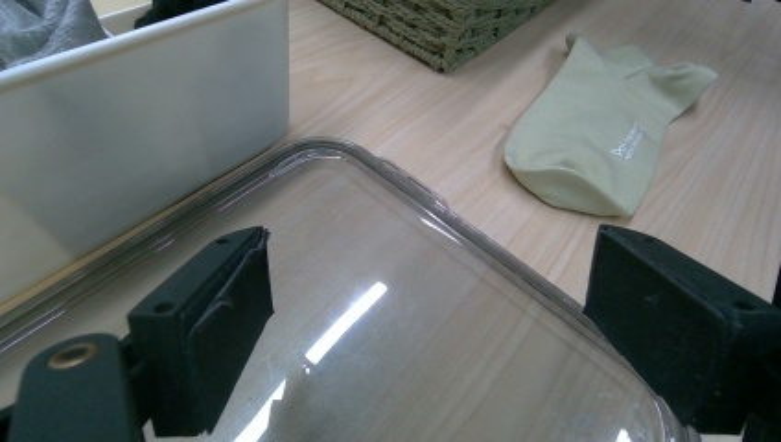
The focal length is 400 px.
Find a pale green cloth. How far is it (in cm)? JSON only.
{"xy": [584, 140], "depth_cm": 22.3}
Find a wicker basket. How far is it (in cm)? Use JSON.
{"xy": [442, 32], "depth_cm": 23.2}
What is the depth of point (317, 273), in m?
0.16
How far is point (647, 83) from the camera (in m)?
0.27
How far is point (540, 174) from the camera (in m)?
0.19
